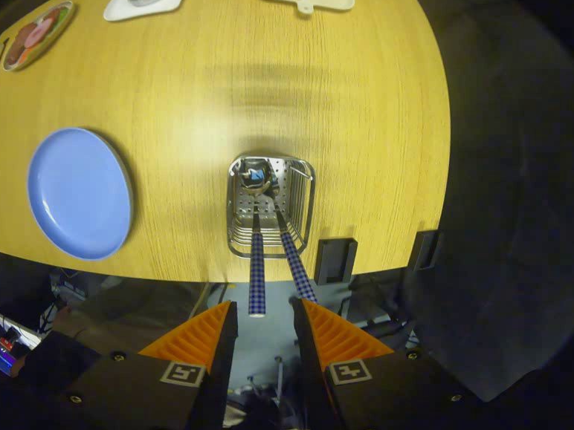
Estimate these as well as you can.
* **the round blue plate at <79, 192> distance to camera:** 25.8 cm.
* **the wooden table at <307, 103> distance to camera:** 27.8 cm.
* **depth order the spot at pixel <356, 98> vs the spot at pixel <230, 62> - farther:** The spot at pixel <356, 98>.
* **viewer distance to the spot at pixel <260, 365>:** 127.7 cm.
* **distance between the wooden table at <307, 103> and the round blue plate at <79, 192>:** 35.1 cm.
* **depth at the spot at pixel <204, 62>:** 23.9 cm.
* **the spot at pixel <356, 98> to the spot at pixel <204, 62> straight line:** 20.7 cm.
